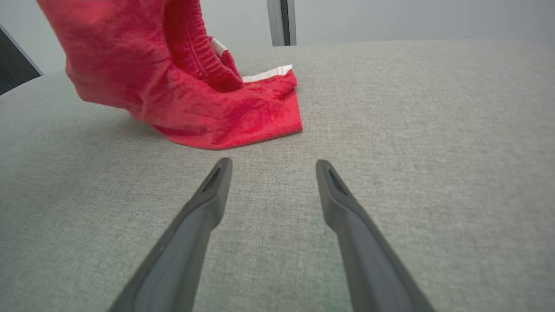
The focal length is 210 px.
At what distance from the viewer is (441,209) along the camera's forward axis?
11.4 centimetres

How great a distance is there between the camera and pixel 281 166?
0.15 m

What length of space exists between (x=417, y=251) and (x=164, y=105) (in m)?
0.19

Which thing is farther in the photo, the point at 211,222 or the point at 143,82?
the point at 143,82

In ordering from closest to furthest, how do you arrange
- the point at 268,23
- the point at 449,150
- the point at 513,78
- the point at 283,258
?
the point at 283,258
the point at 449,150
the point at 513,78
the point at 268,23

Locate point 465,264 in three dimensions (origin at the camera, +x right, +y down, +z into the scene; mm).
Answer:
(89, 52, 95)

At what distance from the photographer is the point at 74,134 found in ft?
0.70

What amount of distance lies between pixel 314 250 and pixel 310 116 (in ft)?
0.35

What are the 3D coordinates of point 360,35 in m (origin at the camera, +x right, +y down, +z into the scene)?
(0.222, -0.314, 0.559)

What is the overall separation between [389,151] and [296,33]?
0.55m

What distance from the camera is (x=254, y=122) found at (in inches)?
6.71

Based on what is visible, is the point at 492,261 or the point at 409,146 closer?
the point at 492,261

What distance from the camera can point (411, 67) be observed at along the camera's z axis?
22.2 cm

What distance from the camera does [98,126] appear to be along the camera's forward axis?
0.22 meters

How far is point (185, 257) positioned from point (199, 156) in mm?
111

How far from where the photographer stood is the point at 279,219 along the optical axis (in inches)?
4.82

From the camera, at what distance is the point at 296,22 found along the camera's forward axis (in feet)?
1.86
